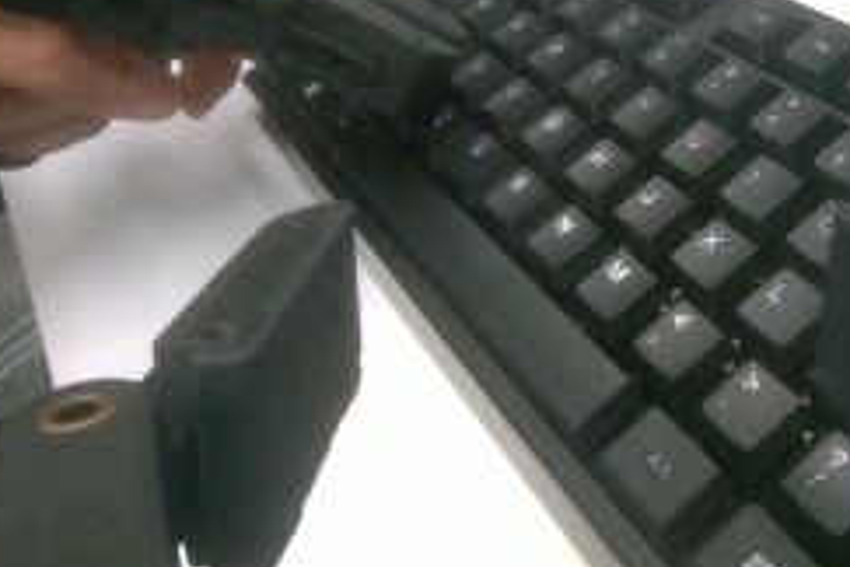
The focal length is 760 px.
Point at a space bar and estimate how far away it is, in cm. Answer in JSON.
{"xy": [564, 372], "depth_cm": 15.5}
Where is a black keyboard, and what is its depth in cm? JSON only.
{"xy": [599, 204], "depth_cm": 18.0}
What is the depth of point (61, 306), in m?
0.241
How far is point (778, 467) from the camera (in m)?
0.134
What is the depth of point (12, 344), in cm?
118.4
